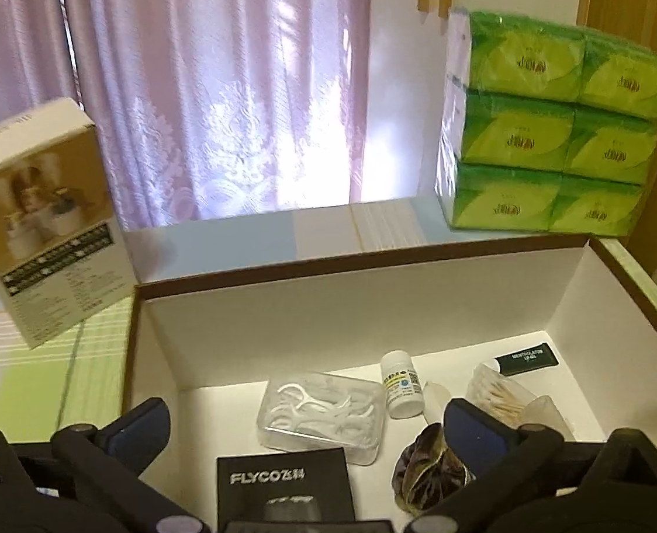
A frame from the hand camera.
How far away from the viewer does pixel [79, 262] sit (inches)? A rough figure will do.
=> The depth is 13 inches.
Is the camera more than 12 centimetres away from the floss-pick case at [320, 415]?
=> yes
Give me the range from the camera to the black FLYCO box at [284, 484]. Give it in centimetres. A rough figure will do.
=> 23 centimetres, roughly.
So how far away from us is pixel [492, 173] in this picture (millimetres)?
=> Maybe 448 millimetres.
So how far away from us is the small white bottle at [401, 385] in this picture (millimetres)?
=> About 319 millimetres.
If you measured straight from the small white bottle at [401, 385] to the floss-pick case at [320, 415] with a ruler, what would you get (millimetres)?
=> Best guess: 70 millimetres.
